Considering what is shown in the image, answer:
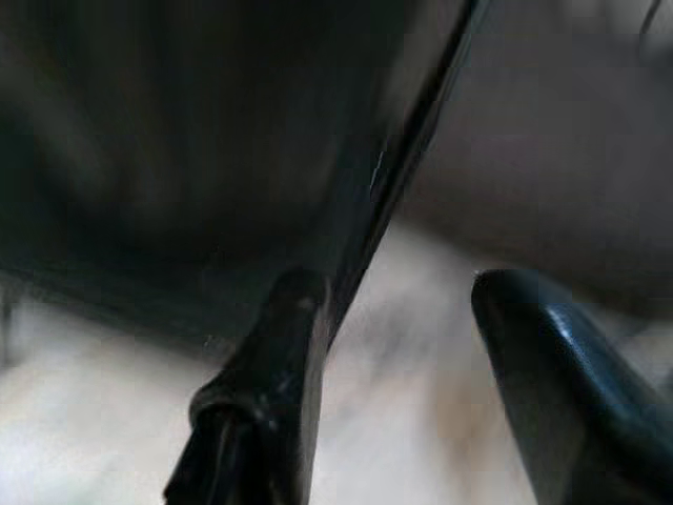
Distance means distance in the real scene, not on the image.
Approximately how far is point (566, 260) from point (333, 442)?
1.951 ft

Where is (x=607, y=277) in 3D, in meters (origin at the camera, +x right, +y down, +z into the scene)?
(0.581, 0.062, 0.898)

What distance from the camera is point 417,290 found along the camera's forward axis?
0.873m

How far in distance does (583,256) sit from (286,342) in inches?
37.10

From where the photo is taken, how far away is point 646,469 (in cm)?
7.2

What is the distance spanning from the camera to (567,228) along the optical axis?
81.1cm

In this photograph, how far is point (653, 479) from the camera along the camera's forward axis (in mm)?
72

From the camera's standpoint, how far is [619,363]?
0.067 metres

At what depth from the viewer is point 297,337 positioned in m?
0.069

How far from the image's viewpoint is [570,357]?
0.223ft

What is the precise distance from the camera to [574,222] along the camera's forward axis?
2.630 ft

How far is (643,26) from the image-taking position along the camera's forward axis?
24.37 inches

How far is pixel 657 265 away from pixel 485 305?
0.958 meters

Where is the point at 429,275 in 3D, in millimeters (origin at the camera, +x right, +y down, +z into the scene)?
(199, 57, 897)

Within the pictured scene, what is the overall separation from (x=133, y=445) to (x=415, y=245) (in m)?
0.635

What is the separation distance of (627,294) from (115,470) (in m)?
1.030

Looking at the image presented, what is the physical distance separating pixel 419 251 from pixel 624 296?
476mm

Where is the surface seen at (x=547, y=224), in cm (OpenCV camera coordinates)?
(40.7, -4.6, 80.8)
